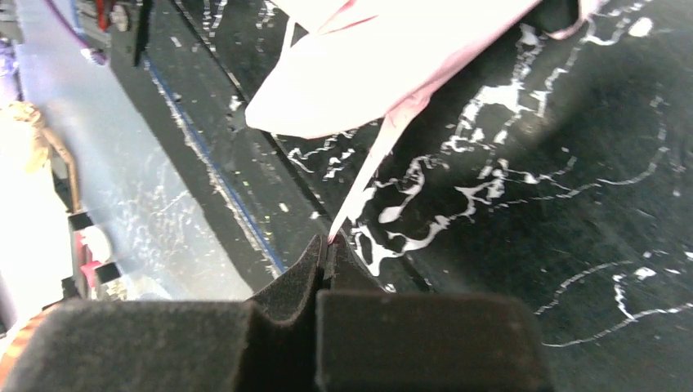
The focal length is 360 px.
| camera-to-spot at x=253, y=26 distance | 0.20 m. |
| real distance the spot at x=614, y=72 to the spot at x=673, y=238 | 0.05 m. |
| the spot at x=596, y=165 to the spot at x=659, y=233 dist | 0.03 m. |
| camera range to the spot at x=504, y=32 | 0.12 m. |
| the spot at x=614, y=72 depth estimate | 0.10 m. |
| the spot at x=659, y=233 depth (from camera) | 0.11 m. |
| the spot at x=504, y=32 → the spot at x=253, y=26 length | 0.14 m. |
